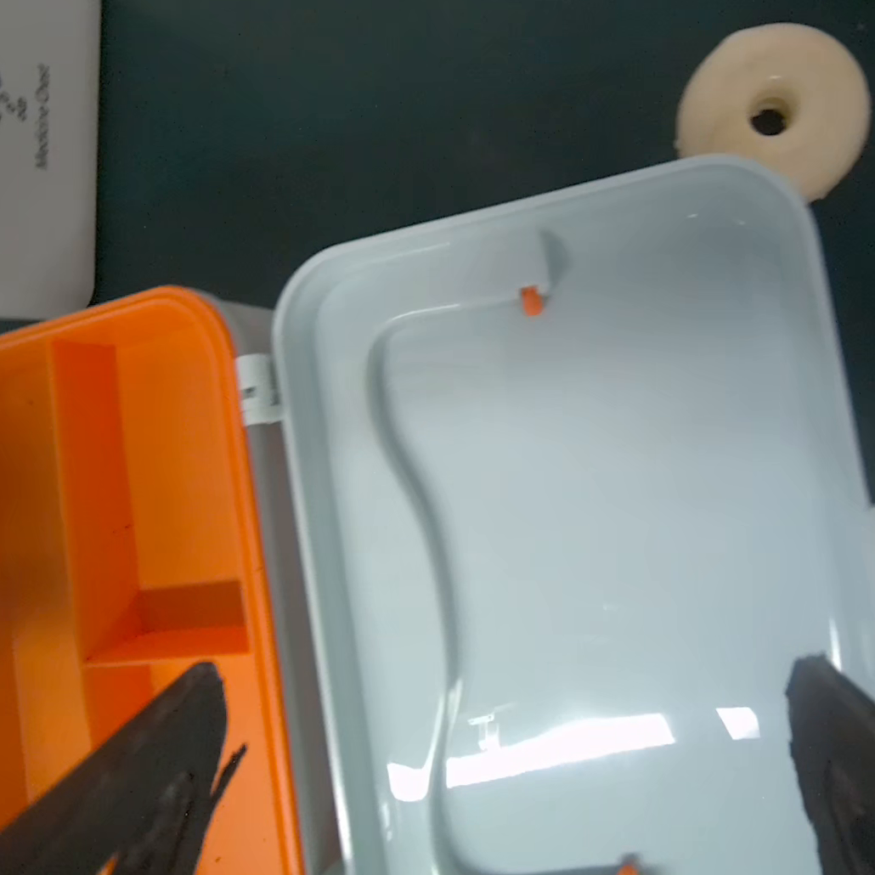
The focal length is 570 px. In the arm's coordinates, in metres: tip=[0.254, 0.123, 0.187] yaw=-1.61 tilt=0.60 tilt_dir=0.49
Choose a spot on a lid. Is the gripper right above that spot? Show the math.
Lid: pixel (591, 522)
Where the gripper would land: (589, 559)
Gap right in the image ≈ 0.001 m
Gap up in the image ≈ 0.011 m
Image right, in the arm's axes = (cos(yaw), sin(yaw)) = (cos(-1.61), sin(-1.61)) = (-0.039, -0.999)
Image up, in the arm's axes = (-sin(yaw), cos(yaw)) = (0.999, -0.039)
Move = gap right × image right + gap up × image up = 0.001 × (-0.039, -0.999) + 0.011 × (0.999, -0.039) = (0.011, -0.001) m
Goal = tip + move = (0.254, 0.123) + (0.011, -0.001) = (0.265, 0.122) m
Length of the move = √(0.011² + (-0.001)²) = 0.011 m
Lined up (within 0.02 m)? 0.011 < 0.02, so yes
